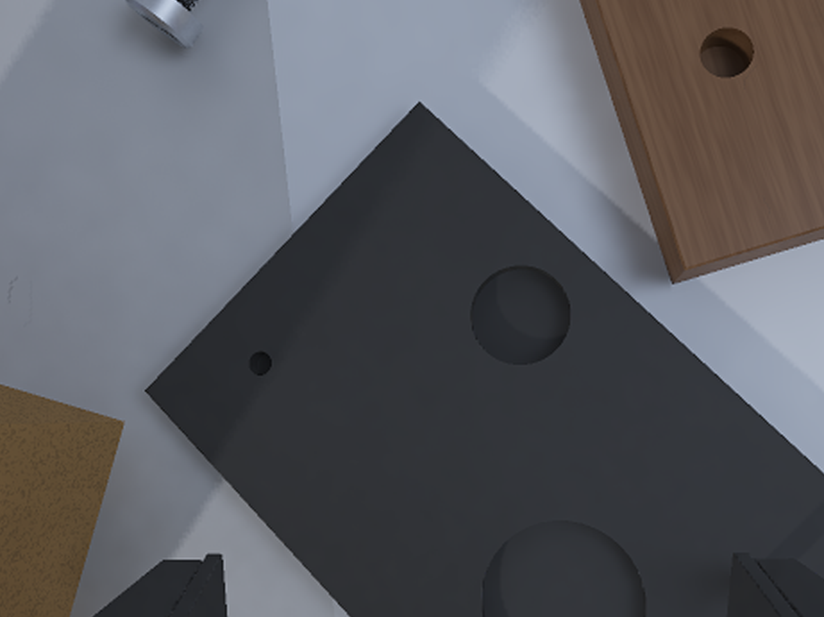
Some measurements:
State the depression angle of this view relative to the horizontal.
77 deg.
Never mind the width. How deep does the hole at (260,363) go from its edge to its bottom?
0.5 cm.
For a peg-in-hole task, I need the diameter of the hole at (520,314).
2.3 cm.
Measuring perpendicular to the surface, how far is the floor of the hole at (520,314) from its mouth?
0.5 cm.
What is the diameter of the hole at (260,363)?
0.6 cm.
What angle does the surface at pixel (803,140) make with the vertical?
90 deg.
